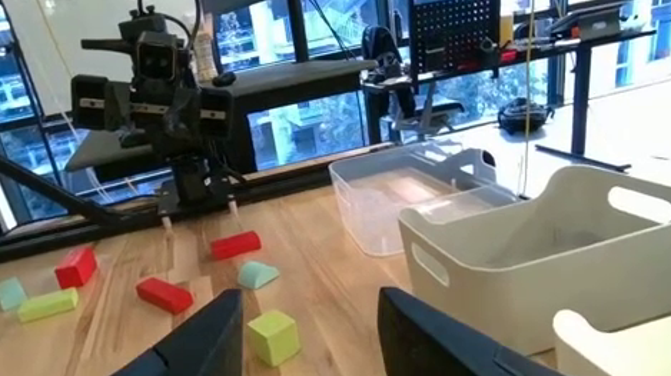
Right or left: which way to slide the gripper toward the red block at [156, 290]?
=> Left.
side-to-side offset of the yellow-green cube at [273, 328] from fingertips
Answer in inches.
=> Left: 0.4 inches.
How far ahead, along the approach direction, is the red block at [156, 290] from the gripper fingers in inches?
=> 14.0 inches.
What's the forward offset of the yellow-green cube at [273, 328] from the fingertips along the tool axis in inches?
=> 9.0 inches.
